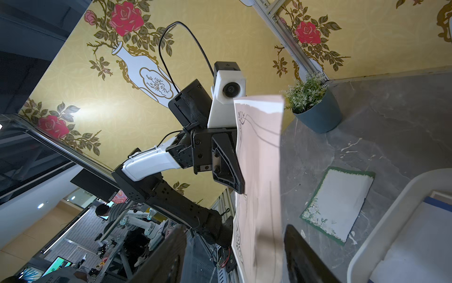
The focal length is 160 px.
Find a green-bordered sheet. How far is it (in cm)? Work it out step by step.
Position in the image: (339, 203)
Edges: (321, 231), (356, 171)
Size in the image = sqrt((356 - 321)^2 + (231 - 171)^2) = 69 px
Real size: about 16.8 cm
Depth = focal length * real size / size in the image = 160 * 16.8 / 69 = 39.0 cm
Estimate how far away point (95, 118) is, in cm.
67.2
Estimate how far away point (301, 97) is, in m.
0.502
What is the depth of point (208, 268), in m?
0.597
